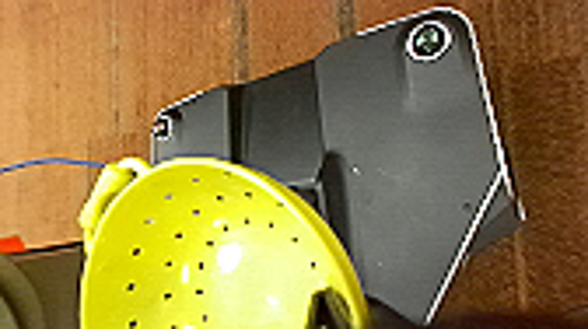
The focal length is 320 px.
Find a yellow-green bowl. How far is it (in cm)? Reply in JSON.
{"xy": [211, 250], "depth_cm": 16.0}
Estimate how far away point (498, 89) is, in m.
0.63
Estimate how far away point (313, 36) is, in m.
0.82
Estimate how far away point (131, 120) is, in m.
1.17
